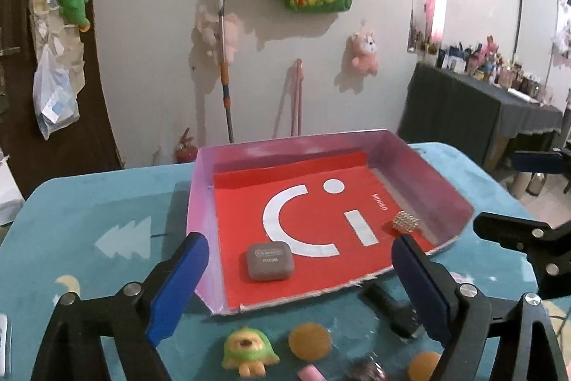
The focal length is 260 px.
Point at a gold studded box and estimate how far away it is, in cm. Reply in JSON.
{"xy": [405, 222], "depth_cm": 30.0}
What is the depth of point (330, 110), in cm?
146.5
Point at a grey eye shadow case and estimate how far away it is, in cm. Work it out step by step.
Location: (268, 262)
Endpoints: (246, 263), (293, 259)
Size in the image = √((293 - 246)² + (263 - 259)²) = 47 px
True size ≈ 4.9 cm
Depth = focal length × true size / size in the image = 260 × 4.9 / 47 = 27.1 cm
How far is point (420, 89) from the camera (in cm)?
142.1
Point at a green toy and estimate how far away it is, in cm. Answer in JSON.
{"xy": [247, 350], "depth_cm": 16.2}
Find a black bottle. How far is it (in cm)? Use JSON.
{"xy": [392, 311], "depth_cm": 21.0}
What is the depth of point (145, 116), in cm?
118.5
